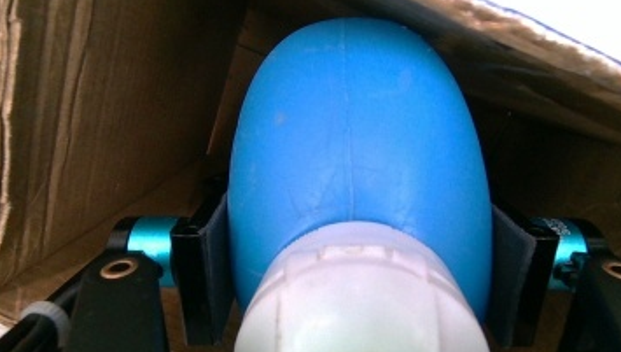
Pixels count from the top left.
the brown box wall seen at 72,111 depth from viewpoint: 9.2cm
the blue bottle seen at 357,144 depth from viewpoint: 7.7cm
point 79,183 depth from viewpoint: 10.7cm
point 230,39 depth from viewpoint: 20.8cm
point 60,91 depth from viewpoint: 8.5cm
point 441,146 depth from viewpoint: 7.9cm
